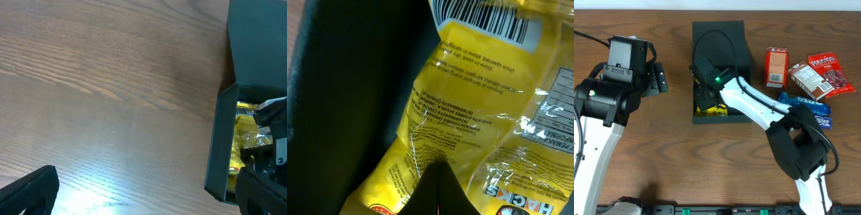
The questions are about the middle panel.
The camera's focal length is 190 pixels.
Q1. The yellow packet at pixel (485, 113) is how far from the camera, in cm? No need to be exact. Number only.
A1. 8

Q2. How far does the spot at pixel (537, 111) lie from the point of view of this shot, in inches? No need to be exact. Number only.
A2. 3

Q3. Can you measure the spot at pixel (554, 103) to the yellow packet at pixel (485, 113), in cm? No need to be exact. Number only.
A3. 3

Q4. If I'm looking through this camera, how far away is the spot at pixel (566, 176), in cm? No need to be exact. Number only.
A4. 9

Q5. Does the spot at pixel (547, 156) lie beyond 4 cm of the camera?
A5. yes

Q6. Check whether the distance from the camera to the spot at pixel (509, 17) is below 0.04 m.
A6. no

